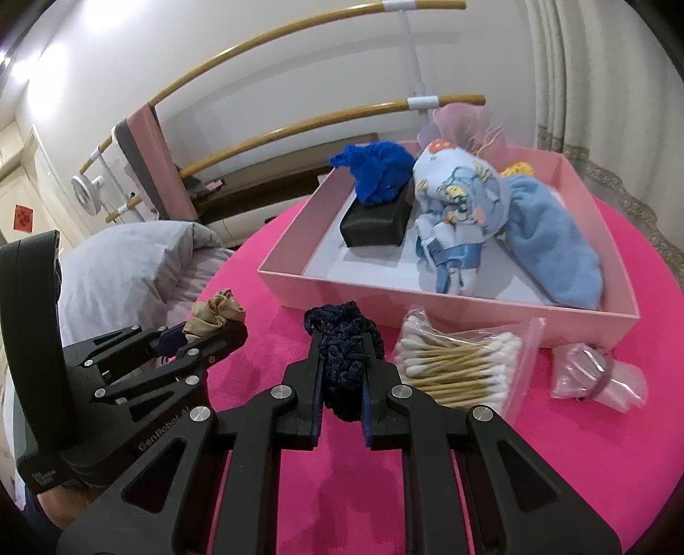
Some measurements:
1. If I'm looking through this camera, how far away is the surface at [423, 261] in cm? Answer in JSON.
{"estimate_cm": 22.2}
2. Tell me: the surface at [486, 217] or the surface at [388, 112], which is nearer the camera? Answer in JSON.
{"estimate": "surface at [486, 217]"}
3. How far does the surface at [317, 273] lie from the point of view of this shot in cm? Answer in JSON.
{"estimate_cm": 24.9}
4. Is the surface at [214, 91] farther from the camera than the surface at [320, 263], or is it the other way around? Answer in JSON.
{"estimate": "surface at [214, 91]"}
5. At what distance from the camera does the surface at [298, 94] appear in cm? Answer in JSON.
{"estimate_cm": 119.1}
